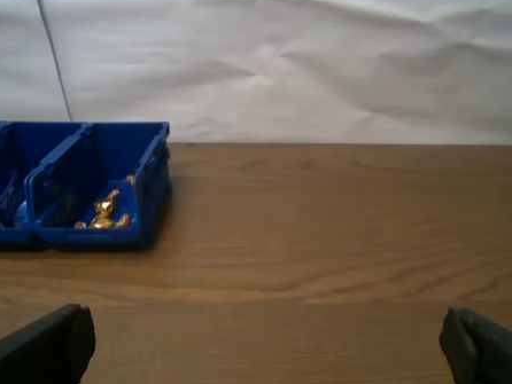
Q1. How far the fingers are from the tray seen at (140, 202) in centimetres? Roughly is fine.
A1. The Euclidean distance from the gripper fingertips to the tray seen at (140, 202) is 27 centimeters.

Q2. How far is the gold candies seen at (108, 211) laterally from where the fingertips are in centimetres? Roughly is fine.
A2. Laterally, the gold candies seen at (108, 211) lies away from the gripper tips by 18 centimeters to the left.

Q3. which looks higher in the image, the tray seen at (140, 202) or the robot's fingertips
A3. The tray seen at (140, 202) is higher in the image.

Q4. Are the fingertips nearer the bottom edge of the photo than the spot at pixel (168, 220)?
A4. Yes.

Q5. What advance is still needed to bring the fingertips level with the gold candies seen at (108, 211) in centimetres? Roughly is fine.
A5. Along the tool axis, the gold candies seen at (108, 211) sits beyond the tool tip by 23 centimeters.

